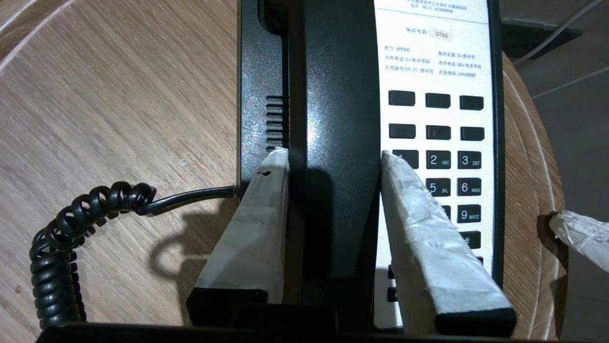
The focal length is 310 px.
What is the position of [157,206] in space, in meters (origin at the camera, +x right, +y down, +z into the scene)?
(-0.082, 0.017, 0.170)

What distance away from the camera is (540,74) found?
727mm

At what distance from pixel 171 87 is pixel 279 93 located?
0.270 feet

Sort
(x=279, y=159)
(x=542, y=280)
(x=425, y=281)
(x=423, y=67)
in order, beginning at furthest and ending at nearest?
(x=542, y=280) → (x=423, y=67) → (x=279, y=159) → (x=425, y=281)

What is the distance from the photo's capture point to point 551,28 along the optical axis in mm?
534

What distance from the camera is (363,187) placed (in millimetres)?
100

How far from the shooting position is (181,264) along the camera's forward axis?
0.179 metres

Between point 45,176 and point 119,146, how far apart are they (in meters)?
0.041

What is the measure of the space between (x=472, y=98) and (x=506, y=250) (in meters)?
0.127

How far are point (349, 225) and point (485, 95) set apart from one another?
0.133m

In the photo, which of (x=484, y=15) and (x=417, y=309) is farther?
(x=484, y=15)

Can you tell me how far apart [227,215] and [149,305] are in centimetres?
6.6

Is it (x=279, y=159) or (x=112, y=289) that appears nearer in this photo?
(x=279, y=159)

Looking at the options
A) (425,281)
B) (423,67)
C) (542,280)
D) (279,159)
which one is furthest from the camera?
(542,280)

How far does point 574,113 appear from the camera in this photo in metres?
0.737

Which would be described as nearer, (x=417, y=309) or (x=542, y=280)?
(x=417, y=309)

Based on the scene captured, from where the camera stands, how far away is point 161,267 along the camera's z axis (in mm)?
177

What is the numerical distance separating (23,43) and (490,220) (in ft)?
0.939

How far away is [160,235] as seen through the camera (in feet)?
0.586

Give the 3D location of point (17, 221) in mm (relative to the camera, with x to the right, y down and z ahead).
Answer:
(-155, 24, 163)

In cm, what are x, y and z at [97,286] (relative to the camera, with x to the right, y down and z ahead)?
(-11.4, 6.0, 16.7)

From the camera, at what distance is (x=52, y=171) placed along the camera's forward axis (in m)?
0.170

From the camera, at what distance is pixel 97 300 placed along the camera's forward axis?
0.167 m
